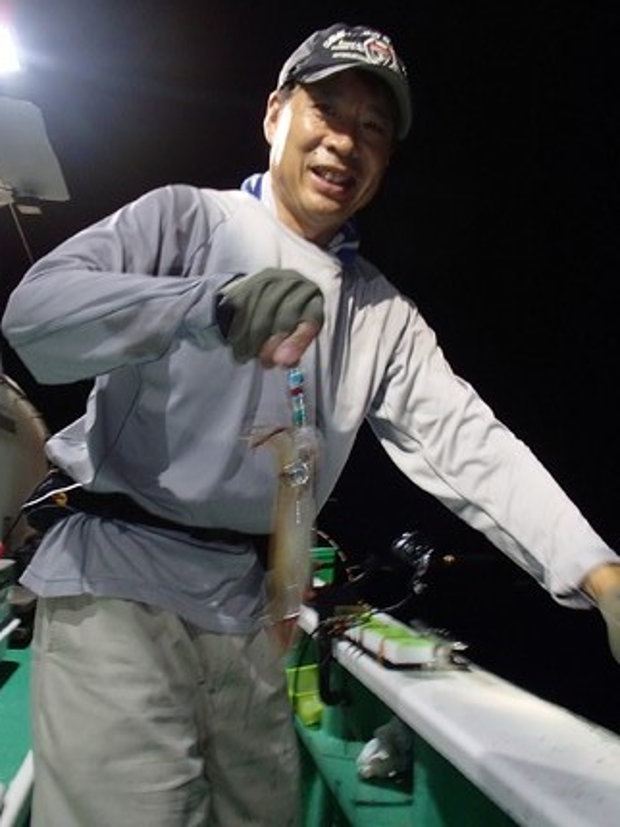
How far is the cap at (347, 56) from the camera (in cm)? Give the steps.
Edge pixels: (284, 63), (412, 116)
Actual size ~ 18.4 cm
Size in the image = sqrt((412 - 284)**2 + (116 - 63)**2) = 139 px
Focal length ~ 750 px
Distance = focal length * actual size / size in the image = 750 * 18.4 / 139 = 99.3 cm
